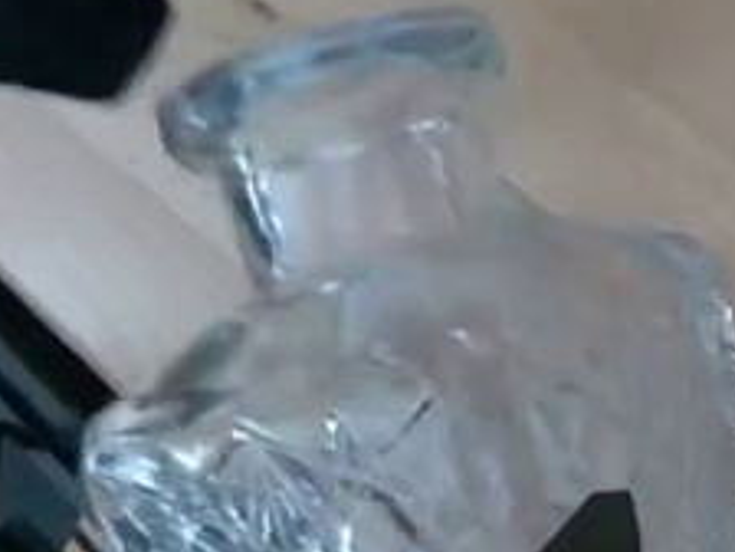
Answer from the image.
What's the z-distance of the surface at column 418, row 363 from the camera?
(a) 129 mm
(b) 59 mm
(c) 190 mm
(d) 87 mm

(a) 129 mm

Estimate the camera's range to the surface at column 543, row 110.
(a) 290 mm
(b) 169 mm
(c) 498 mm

(b) 169 mm

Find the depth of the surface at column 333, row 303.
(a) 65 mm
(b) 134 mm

(b) 134 mm

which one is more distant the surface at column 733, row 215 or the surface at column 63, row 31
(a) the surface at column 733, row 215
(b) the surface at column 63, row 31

(a) the surface at column 733, row 215

